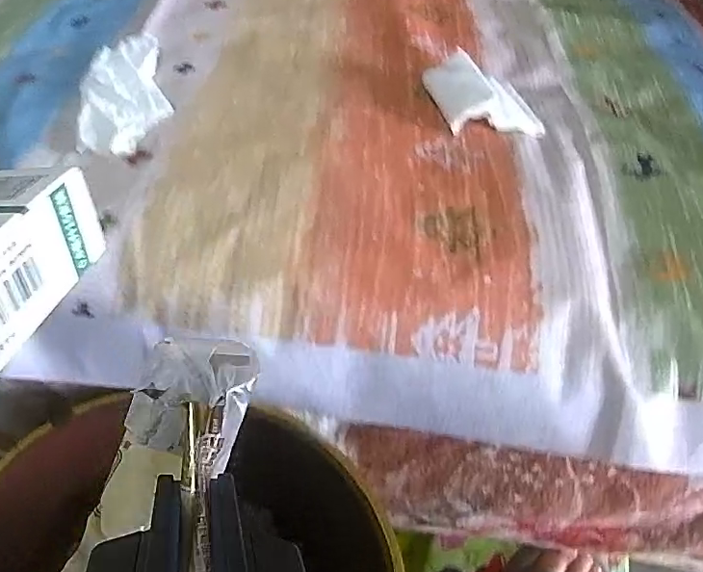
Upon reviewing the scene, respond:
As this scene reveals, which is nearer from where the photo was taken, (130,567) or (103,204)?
(130,567)

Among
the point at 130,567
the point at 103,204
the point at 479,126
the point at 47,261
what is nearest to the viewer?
the point at 130,567

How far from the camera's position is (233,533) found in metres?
0.09

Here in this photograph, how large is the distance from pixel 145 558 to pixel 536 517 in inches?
12.29

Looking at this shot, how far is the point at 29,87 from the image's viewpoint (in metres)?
0.43

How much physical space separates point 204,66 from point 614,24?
0.41 m

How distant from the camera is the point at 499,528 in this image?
1.209ft

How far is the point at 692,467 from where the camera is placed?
288 millimetres

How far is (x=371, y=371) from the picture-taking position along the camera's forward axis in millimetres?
296

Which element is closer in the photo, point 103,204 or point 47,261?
point 47,261

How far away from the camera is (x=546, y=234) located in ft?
1.08

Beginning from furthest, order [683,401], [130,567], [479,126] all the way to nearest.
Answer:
1. [479,126]
2. [683,401]
3. [130,567]

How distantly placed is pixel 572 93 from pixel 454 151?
14.4 cm

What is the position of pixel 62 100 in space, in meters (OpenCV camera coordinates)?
(-0.215, -0.151, 0.406)

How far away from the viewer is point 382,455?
0.32 m

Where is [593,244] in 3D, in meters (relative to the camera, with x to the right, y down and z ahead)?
(0.145, -0.027, 0.331)

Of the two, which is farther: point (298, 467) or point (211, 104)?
point (211, 104)

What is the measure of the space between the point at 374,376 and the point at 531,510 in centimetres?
13.6

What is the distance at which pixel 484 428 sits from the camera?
0.30 metres

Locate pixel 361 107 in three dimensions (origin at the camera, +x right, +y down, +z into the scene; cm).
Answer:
(1.1, -12.3, 39.9)

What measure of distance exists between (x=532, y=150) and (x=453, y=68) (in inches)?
3.15

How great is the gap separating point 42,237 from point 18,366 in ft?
0.76

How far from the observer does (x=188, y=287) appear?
0.30 m
